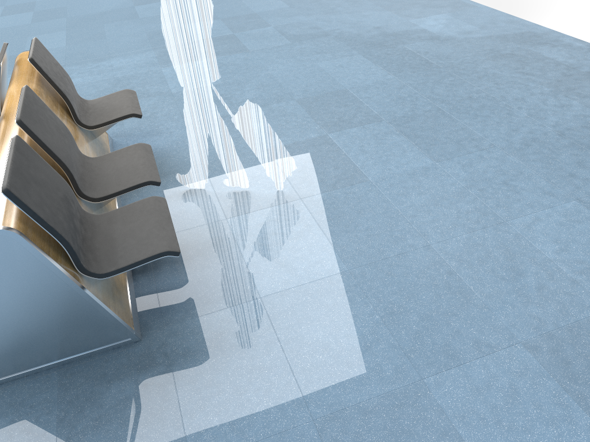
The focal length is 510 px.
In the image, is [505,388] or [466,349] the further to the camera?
[466,349]

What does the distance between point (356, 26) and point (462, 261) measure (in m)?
4.23

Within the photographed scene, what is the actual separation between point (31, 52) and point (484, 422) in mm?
3281

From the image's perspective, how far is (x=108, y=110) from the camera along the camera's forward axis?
3662 millimetres

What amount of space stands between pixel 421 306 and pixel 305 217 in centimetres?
96

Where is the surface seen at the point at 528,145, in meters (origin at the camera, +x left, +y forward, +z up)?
(-1.64, 3.59, 0.53)

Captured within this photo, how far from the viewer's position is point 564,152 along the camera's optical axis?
11.4 ft

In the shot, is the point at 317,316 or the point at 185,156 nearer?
the point at 317,316

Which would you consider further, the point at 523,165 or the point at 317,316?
the point at 523,165

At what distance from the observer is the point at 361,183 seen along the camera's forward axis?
3363mm

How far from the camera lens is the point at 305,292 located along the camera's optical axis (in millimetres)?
2603

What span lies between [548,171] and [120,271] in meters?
2.69

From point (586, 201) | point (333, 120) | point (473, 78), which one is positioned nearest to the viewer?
point (586, 201)

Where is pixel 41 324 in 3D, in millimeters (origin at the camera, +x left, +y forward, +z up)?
(1090, 2198, -447)

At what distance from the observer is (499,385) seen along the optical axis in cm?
209

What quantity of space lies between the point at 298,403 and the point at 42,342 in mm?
1155

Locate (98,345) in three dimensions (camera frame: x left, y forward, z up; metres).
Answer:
(0.91, 2.37, -0.58)

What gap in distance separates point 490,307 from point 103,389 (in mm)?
1804

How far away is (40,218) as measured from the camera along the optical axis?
6.60ft

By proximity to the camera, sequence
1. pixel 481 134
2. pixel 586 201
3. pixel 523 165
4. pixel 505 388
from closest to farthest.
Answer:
1. pixel 505 388
2. pixel 586 201
3. pixel 523 165
4. pixel 481 134

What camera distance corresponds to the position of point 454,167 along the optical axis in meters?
3.44

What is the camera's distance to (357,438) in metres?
1.96

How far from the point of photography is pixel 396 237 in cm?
290
